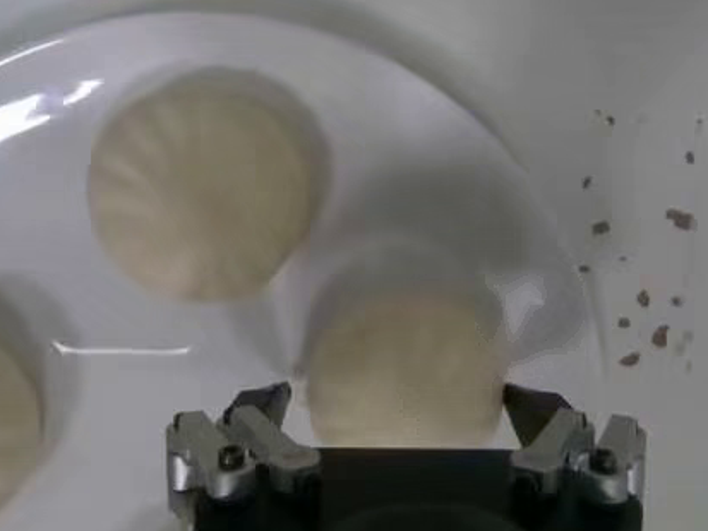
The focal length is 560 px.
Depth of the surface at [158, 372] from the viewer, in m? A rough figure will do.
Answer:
Roughly 0.24 meters.
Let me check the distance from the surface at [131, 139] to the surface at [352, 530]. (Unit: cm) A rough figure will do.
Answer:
Looks like 16 centimeters.
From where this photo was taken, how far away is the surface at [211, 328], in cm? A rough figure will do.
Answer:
I'd say 24 centimeters.
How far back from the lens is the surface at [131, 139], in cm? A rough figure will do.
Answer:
The depth is 21 centimeters.
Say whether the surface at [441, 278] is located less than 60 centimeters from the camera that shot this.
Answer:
Yes
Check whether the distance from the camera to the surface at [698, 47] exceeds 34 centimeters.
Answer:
No
